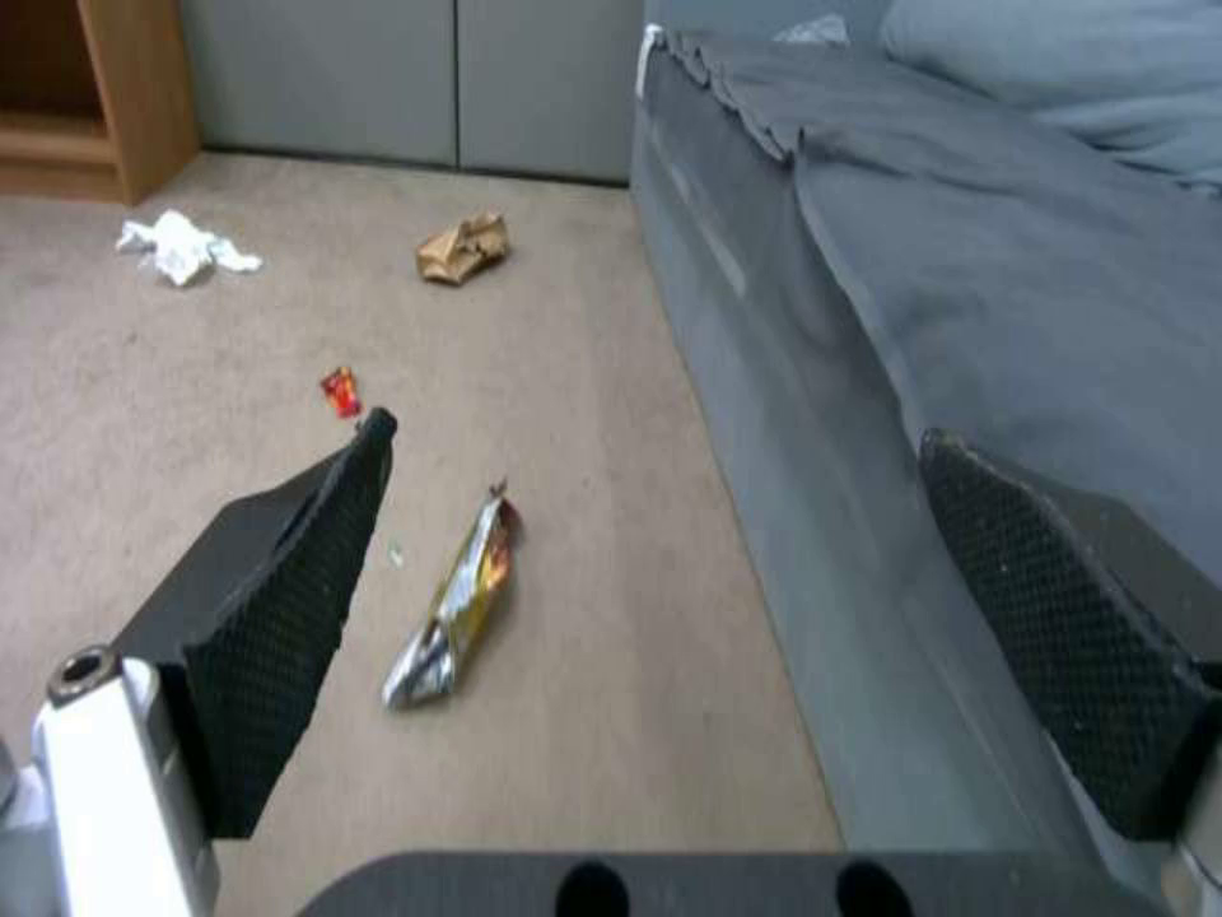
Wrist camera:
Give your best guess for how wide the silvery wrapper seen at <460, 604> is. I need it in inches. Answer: Somewhere near 1.9 inches.
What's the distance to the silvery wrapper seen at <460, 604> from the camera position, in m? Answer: It's roughly 0.518 meters from the lens.
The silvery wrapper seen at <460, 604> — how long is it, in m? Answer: I'd say 0.193 meters.
